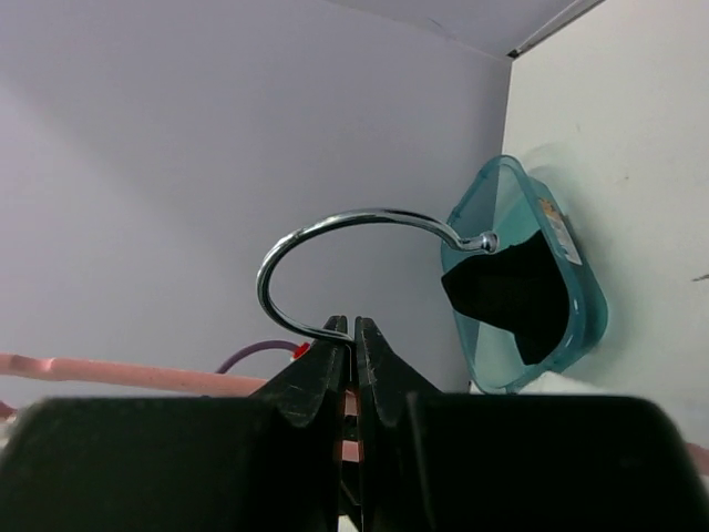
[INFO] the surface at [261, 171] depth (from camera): 30.2 inches.
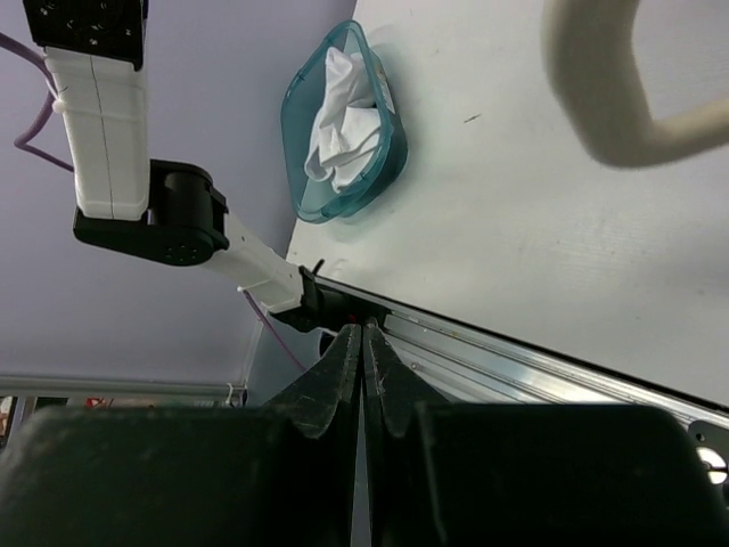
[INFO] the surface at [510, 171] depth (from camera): 23.0 inches.
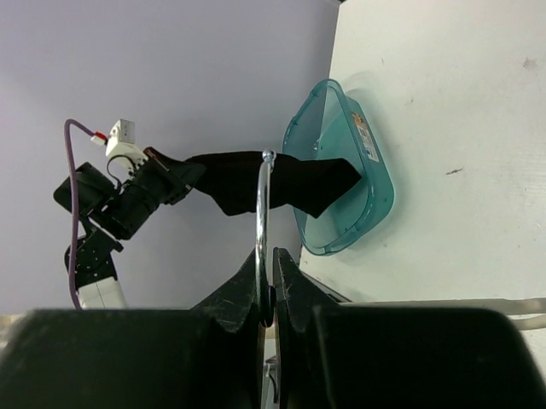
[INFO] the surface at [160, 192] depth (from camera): 21.4 inches.
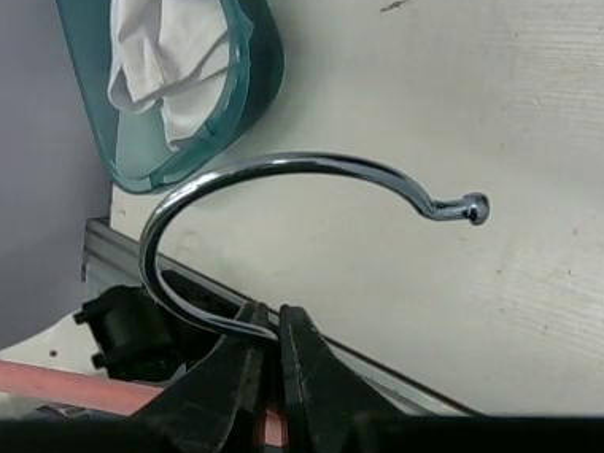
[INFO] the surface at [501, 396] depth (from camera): 17.8 inches.
